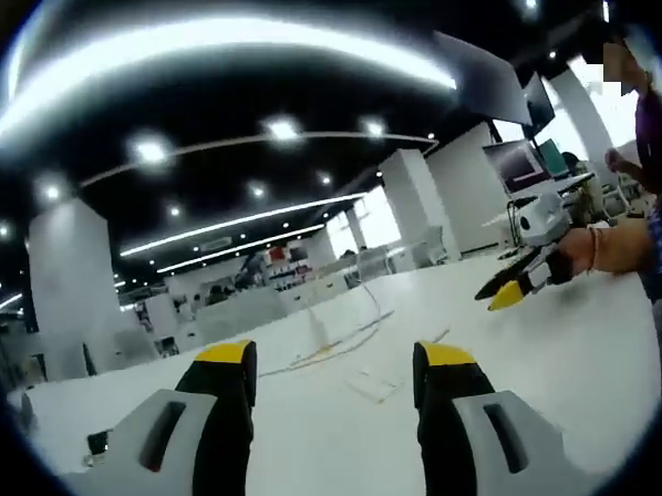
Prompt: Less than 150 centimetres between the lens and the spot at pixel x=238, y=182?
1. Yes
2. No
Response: 2.

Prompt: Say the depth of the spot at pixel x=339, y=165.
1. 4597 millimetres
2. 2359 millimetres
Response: 1.

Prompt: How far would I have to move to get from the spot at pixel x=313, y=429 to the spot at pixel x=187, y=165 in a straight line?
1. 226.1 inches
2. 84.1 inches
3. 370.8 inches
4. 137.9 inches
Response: 4.

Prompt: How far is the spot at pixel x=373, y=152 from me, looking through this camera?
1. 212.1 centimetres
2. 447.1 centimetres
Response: 2.

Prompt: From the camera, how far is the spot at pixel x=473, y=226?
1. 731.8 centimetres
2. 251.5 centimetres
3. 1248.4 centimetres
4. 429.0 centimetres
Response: 4.

